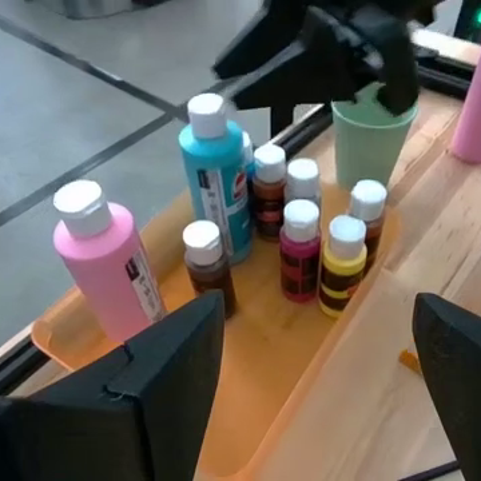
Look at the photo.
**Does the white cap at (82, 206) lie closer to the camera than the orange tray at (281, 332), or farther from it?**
closer

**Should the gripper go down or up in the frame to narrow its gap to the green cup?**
up

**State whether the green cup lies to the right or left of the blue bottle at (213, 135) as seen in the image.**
right

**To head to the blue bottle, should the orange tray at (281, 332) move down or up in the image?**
up

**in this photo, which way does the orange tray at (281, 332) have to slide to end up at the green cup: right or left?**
right

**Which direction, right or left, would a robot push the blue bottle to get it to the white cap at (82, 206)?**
left

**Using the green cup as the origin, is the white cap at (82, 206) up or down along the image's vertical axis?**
down

